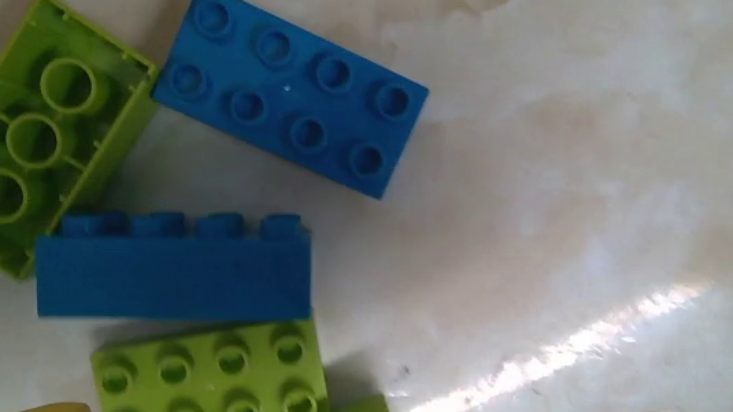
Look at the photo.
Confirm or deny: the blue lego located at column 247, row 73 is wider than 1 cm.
yes
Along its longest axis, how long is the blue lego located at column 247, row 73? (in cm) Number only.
6.2
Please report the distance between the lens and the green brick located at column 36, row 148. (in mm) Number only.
137
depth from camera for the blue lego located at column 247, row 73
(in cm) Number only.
13.4
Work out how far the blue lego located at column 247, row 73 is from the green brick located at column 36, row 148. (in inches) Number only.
2.3
